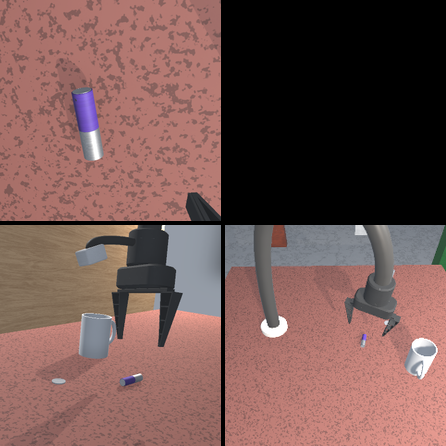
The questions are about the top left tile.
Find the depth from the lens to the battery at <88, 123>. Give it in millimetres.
207 mm.

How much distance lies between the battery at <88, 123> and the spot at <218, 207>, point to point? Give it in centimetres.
12.1 cm.

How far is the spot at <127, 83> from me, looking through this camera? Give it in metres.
0.210 m.

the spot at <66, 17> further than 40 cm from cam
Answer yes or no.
No.

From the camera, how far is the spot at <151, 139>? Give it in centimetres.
22.5 cm.

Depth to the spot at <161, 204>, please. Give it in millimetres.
245 mm.

